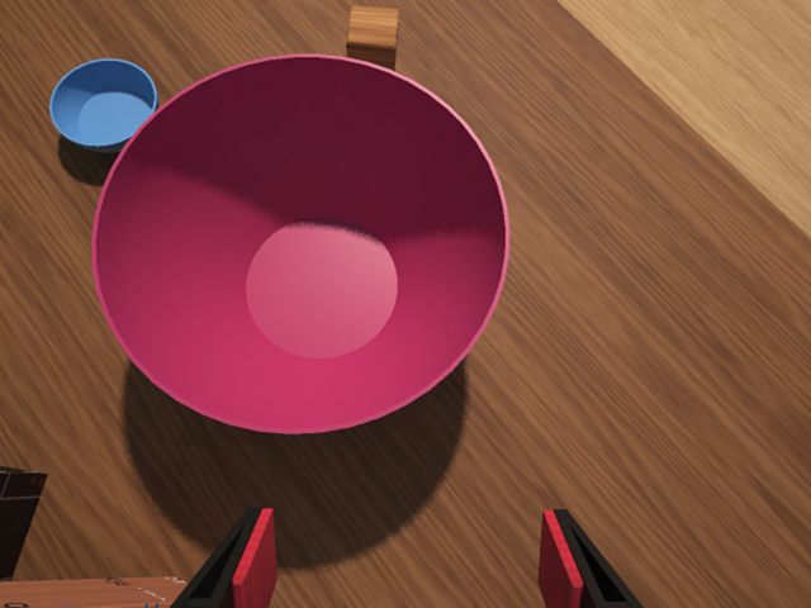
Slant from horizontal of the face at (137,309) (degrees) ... 71
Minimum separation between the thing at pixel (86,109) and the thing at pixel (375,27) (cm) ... 10.7
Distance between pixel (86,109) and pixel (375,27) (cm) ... 17.0
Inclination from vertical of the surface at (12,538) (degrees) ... 0
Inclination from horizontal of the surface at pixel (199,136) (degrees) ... 69
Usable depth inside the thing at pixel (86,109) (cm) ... 1.5
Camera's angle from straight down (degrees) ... 18
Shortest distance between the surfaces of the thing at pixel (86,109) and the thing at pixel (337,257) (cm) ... 5.8
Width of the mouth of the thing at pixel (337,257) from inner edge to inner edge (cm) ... 16.2
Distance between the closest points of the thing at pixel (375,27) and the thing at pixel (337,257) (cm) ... 6.4
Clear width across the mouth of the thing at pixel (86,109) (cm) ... 5.3
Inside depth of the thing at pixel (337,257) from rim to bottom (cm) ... 7.4
